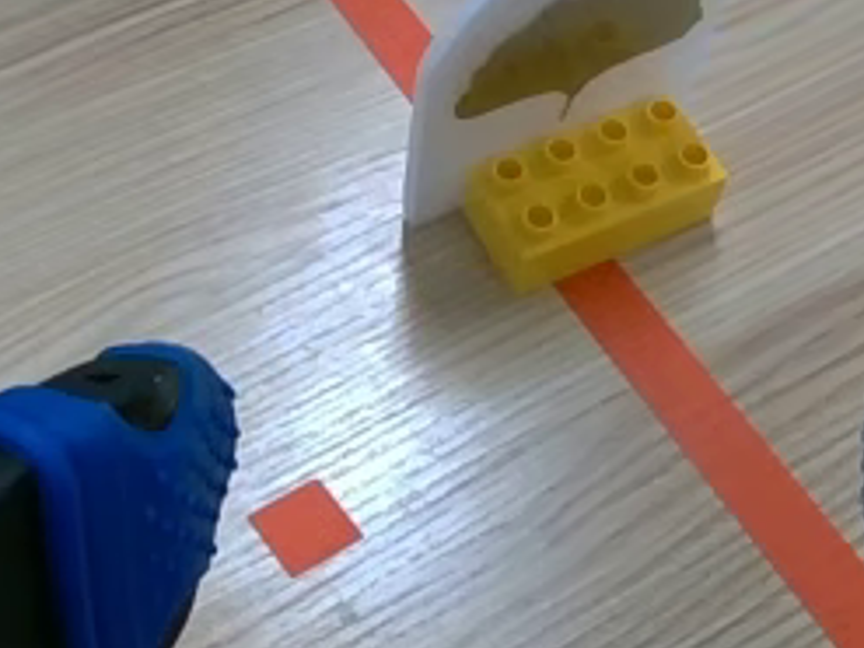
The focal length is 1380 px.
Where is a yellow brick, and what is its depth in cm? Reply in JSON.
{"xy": [589, 194], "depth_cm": 36.5}
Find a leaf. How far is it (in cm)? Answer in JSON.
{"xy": [606, 22], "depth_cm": 34.0}
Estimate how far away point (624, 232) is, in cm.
37.1
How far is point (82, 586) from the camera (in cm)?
11.0
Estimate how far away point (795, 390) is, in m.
0.362
